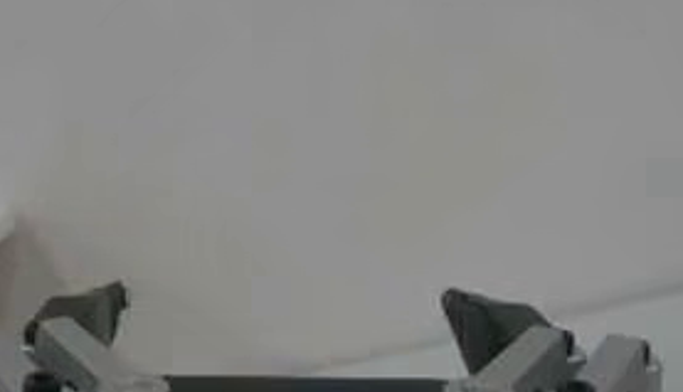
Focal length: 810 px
Measured from the camera, the point at (393, 94) is 25.7 inches away.
As the crow flies, the point at (541, 48) to the point at (393, 94) is 4.7 inches.
The point at (541, 48) is at a depth of 25.3 inches.
The distance from the camera to the point at (122, 82) is 25.5 inches.
The point at (20, 205) lies at a distance from the point at (398, 294) of about 13.0 inches.
The distance from the camera to the point at (28, 48) is 25.2 inches.
